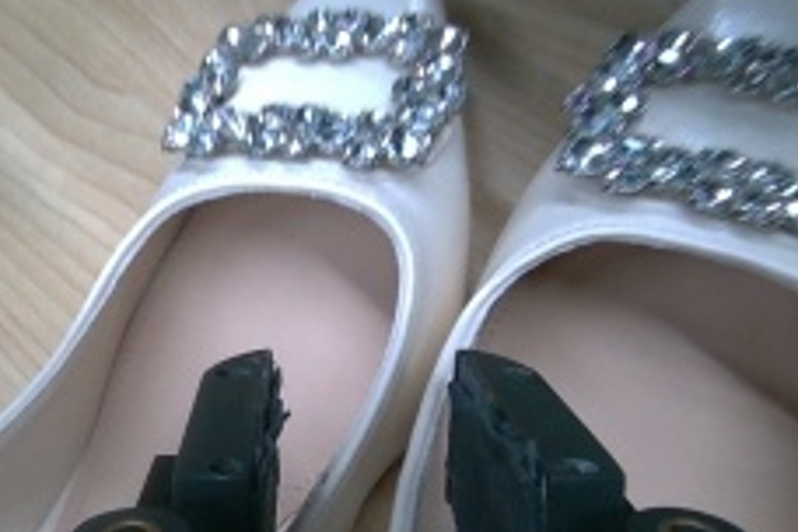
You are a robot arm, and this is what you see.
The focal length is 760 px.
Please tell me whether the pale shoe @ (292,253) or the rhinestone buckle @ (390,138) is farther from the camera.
The pale shoe
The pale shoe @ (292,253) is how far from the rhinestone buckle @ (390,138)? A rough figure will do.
4 cm
